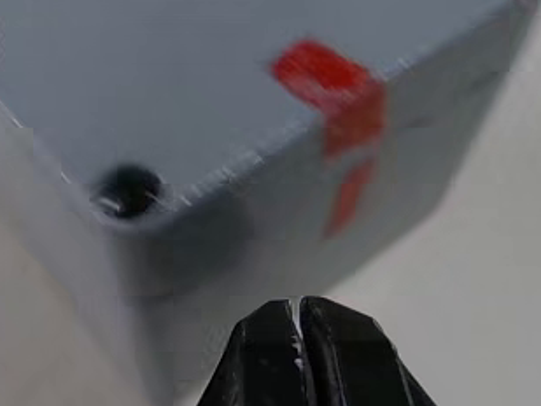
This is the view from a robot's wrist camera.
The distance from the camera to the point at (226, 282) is 9.6 centimeters.
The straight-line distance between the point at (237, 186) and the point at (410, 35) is 3.2 centimeters.
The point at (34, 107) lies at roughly 8.2 centimeters from the camera.
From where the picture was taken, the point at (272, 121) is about 8.2 centimeters away.
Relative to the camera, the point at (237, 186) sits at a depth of 8.0 centimeters.
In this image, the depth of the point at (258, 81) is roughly 8.6 centimeters.
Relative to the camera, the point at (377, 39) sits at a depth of 9.2 centimeters.
